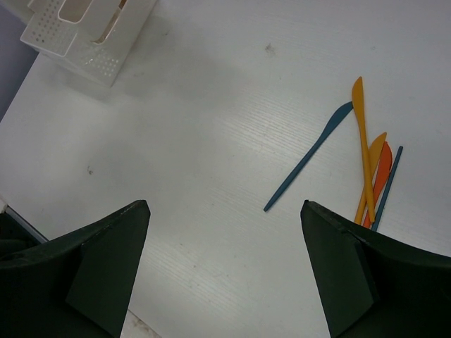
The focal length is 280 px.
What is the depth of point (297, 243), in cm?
34.5
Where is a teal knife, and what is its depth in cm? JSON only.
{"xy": [306, 158], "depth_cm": 36.0}
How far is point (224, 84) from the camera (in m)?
0.42
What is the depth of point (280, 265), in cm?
34.6
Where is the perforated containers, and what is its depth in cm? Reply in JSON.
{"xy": [84, 32], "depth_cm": 37.8}
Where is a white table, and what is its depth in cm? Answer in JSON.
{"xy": [211, 105], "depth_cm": 42.5}
